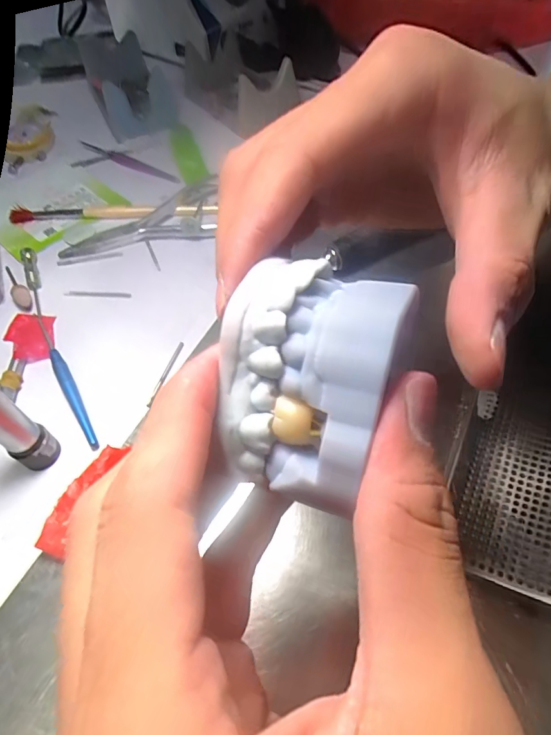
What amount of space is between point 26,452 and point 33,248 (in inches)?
6.84

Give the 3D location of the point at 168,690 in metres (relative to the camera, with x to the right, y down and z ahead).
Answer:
(-0.015, 0.046, 0.064)

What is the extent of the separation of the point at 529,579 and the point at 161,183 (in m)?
0.348

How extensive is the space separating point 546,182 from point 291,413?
108 millimetres

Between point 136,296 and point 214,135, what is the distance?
0.215 meters

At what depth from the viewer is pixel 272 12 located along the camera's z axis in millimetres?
483

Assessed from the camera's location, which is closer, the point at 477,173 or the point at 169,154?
the point at 477,173

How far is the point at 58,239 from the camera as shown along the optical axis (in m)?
0.321

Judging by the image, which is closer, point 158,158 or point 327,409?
point 327,409

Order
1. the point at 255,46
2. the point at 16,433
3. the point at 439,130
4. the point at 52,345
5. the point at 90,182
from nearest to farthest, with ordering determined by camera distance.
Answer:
the point at 439,130 → the point at 16,433 → the point at 52,345 → the point at 90,182 → the point at 255,46

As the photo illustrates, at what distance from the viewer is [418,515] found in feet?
0.278

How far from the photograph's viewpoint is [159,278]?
0.291 metres

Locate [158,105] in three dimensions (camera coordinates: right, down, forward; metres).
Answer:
(-0.103, -0.229, 0.391)

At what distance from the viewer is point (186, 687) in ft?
0.214

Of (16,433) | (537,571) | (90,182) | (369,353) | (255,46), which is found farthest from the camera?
(255,46)

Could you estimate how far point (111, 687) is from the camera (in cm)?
6.3

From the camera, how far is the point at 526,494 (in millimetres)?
195

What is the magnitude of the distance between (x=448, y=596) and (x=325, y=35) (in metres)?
0.542

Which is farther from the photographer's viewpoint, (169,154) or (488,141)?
(169,154)

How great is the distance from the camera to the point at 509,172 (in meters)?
0.131

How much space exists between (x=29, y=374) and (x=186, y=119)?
0.312 meters

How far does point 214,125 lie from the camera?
41.6cm

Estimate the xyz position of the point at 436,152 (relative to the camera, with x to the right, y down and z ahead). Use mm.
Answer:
(48, -64, 133)
